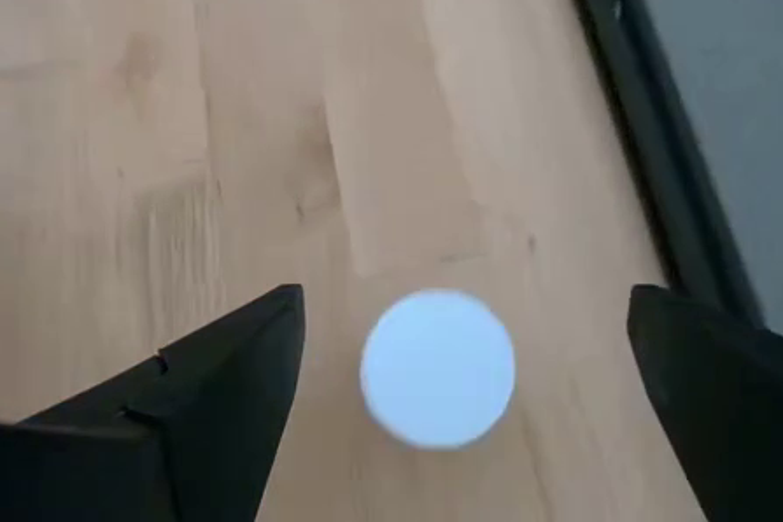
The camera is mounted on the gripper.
The span of the white cap from edge to edge is 4 cm.
The range from the camera to the white cap is 13 cm.
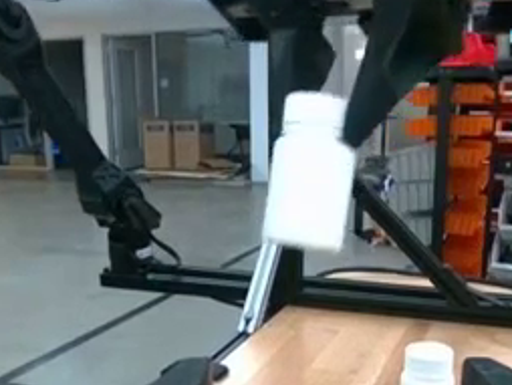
The span of the bottle at pixel x=315, y=160 from edge to edge is 4 cm.
The range from the camera to the bottle at pixel x=315, y=160 is 30 cm.
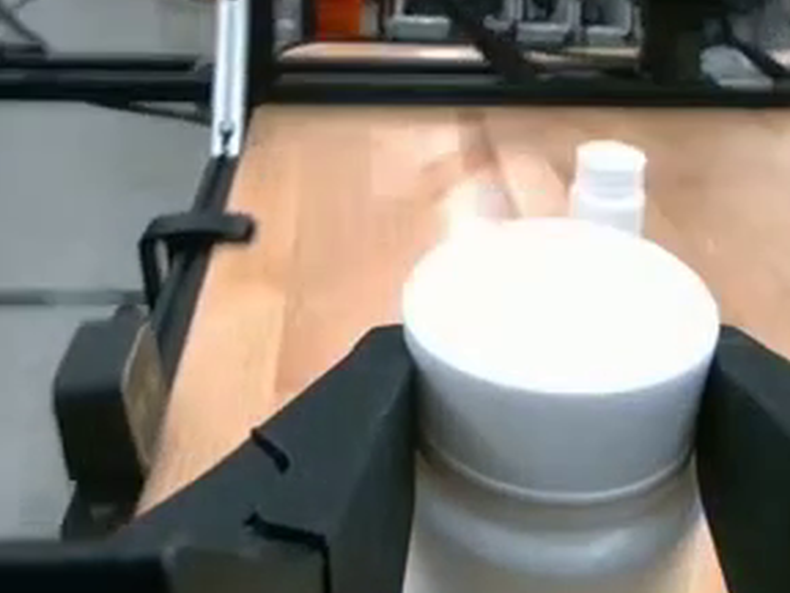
The range from the camera to the bottle at pixel x=607, y=196 is 47 cm.
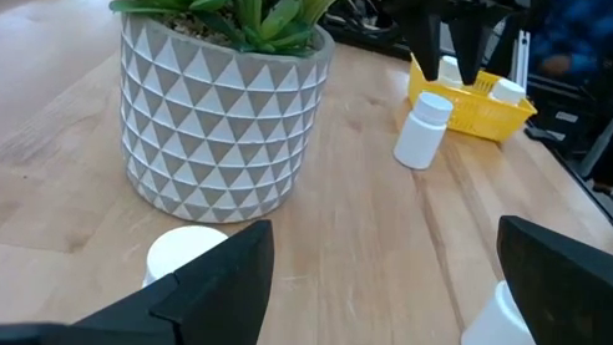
The range from the camera to the bottle at pixel x=424, y=125 is 39 cm.
